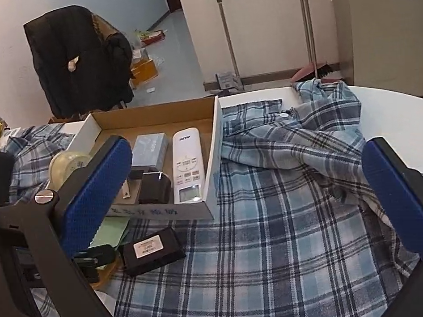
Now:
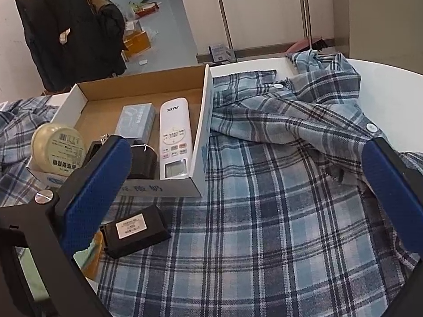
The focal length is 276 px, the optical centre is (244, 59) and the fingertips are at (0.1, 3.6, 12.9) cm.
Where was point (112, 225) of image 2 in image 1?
[130, 245]
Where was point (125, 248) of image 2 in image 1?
[142, 266]
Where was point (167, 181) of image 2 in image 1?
[181, 205]
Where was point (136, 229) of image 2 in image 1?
[153, 249]
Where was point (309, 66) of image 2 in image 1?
[313, 95]
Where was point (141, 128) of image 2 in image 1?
[155, 156]
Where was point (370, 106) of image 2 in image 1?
[371, 130]
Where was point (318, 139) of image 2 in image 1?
[321, 164]
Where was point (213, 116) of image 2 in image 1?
[223, 145]
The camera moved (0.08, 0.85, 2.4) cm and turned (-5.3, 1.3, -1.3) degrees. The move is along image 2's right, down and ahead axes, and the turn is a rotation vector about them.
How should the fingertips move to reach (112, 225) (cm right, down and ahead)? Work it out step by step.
Match in image 1: (130, 245)
Lens distortion: too large to triangulate
Depth by eye ≈ 21.1 cm
Right of the camera ≈ -12.9 cm
Down from the camera ≈ 16.3 cm
From the fingertips = (right, down, depth) - fingertips = (-12.9, 16.3, 21.1) - (0.1, 3.6, 12.9) = (-13.0, 12.7, 8.2) cm
Would closing now pinch that exact spot? no
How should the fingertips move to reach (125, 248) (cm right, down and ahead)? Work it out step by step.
Match in image 1: (142, 266)
Lens distortion: too large to triangulate
Depth by eye ≈ 19.3 cm
Right of the camera ≈ -11.0 cm
Down from the camera ≈ 17.6 cm
From the fingertips = (right, down, depth) - fingertips = (-11.0, 17.6, 19.3) - (0.1, 3.6, 12.9) = (-11.1, 14.0, 6.4) cm
Would closing now pinch that exact spot? no
